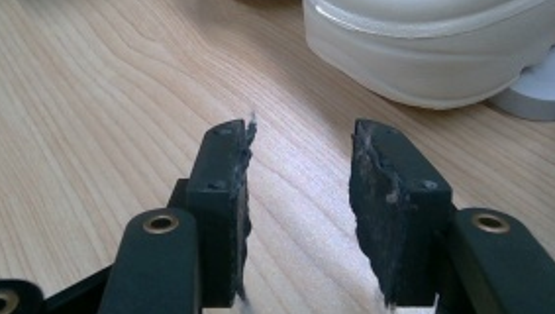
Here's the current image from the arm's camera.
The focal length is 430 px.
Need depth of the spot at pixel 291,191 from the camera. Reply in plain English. 16.7 cm from the camera.
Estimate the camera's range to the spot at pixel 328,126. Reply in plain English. Maybe 18.1 cm.
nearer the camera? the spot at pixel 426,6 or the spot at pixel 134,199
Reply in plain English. the spot at pixel 426,6
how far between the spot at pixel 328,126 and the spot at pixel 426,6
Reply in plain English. 6.9 cm or so.
